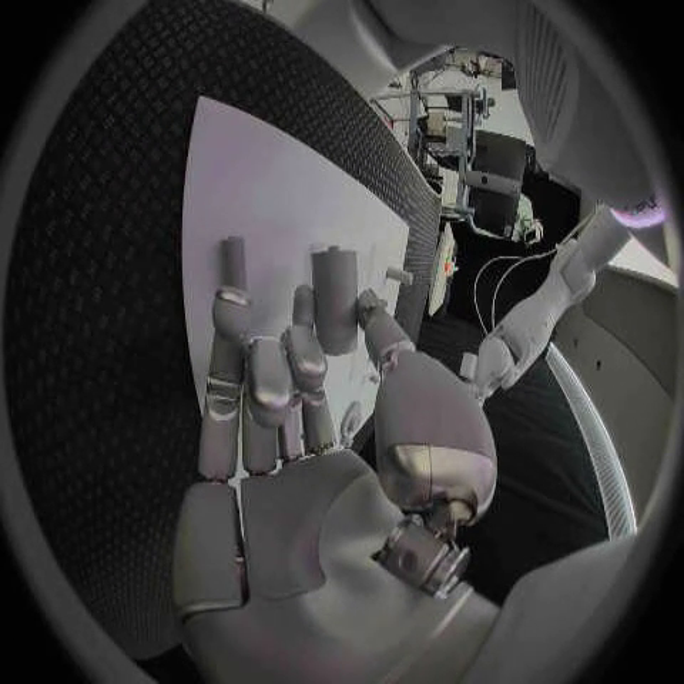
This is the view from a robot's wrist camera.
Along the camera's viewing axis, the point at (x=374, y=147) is 197 millimetres out.
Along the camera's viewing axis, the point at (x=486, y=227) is 909 millimetres out.
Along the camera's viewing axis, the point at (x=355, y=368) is 313 millimetres out.
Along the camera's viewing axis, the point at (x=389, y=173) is 244 millimetres out.
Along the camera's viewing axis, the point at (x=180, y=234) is 81 millimetres out.
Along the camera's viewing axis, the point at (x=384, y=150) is 216 millimetres out.
